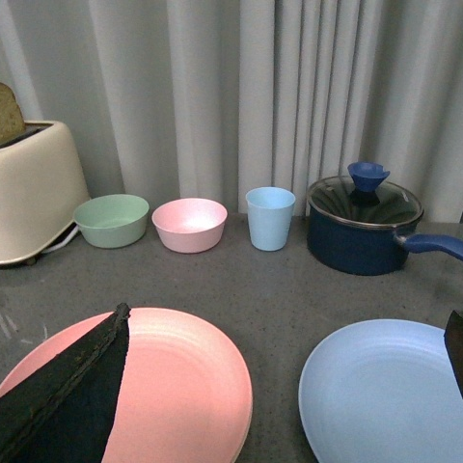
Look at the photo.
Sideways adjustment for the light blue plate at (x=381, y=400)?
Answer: I'd say 11.7 centimetres right.
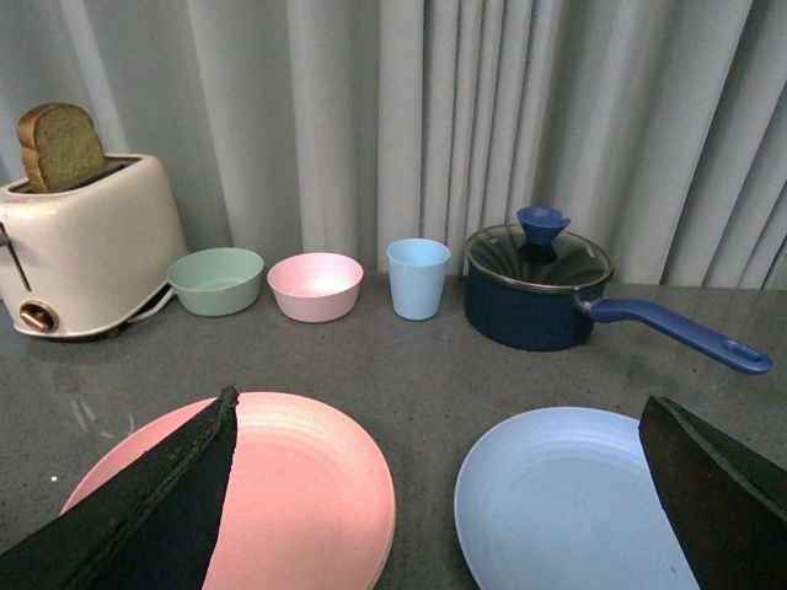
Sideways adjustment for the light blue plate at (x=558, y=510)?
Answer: I'd say 11.7 centimetres right.
